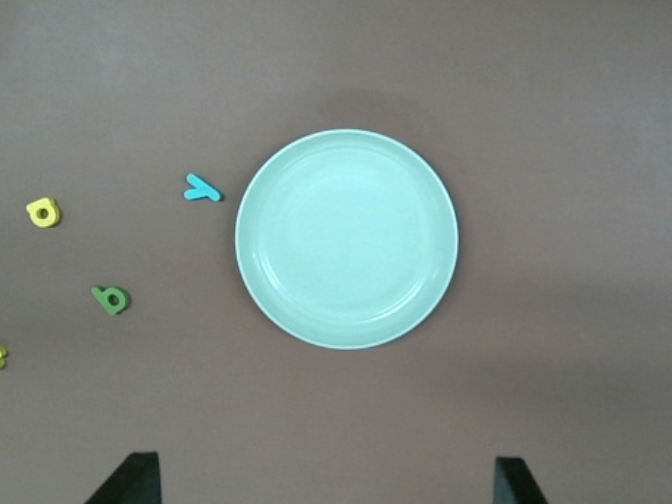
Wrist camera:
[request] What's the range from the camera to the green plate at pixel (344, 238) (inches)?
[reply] 20.8 inches
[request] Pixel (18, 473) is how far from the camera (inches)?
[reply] 23.8 inches
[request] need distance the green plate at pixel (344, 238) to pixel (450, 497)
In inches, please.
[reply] 11.4 inches
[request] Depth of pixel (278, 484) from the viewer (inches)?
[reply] 22.9 inches
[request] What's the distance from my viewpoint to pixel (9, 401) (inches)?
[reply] 23.2 inches
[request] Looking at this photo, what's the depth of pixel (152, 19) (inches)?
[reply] 20.2 inches
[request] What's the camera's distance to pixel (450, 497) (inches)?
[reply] 22.5 inches
